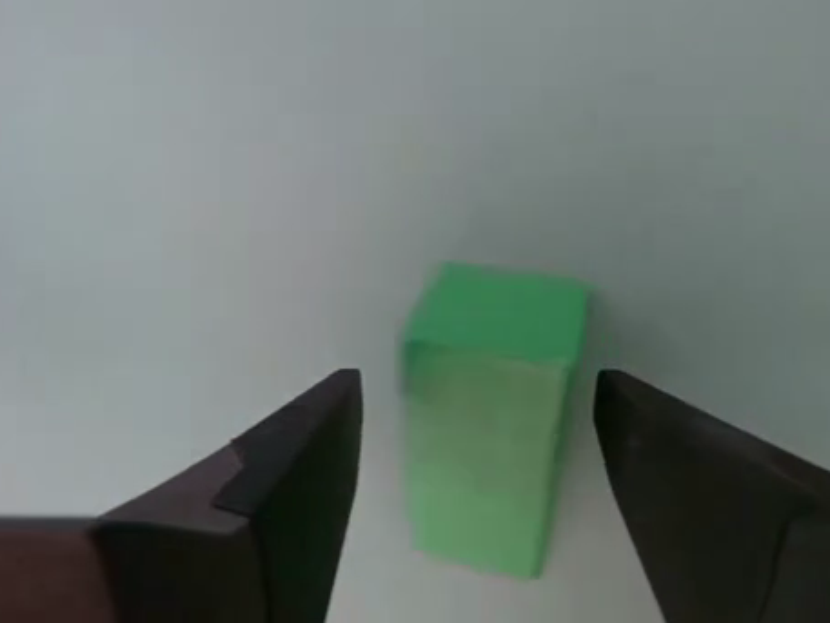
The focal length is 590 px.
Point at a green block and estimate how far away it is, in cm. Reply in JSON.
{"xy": [494, 333], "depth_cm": 10.1}
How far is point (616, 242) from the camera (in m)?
0.11
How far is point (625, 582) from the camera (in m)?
0.12
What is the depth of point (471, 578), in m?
0.13
